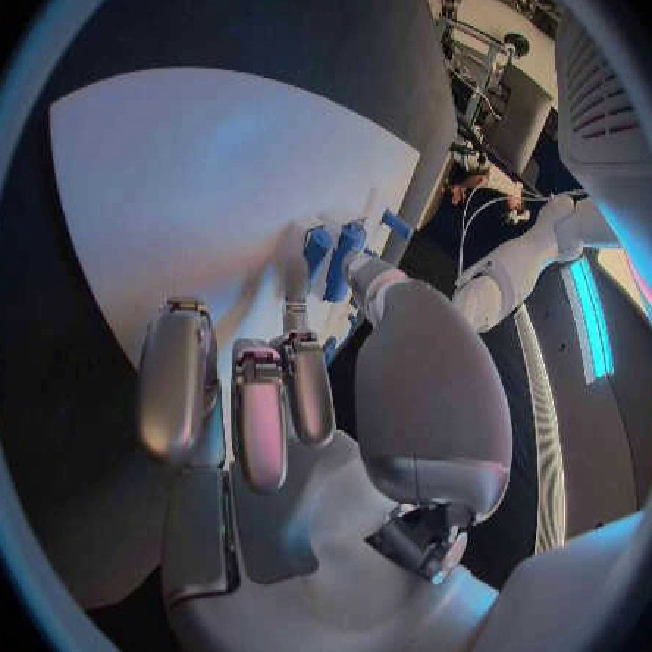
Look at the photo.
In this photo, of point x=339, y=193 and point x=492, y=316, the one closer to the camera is point x=339, y=193.
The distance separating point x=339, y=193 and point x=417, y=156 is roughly 0.220 m.
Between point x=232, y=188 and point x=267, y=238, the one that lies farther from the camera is point x=267, y=238.
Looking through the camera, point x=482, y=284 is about 0.305 m away.
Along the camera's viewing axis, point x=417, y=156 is 0.257 m out.
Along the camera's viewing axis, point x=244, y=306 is 0.127 m out.
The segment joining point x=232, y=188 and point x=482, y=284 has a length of 0.410 m.
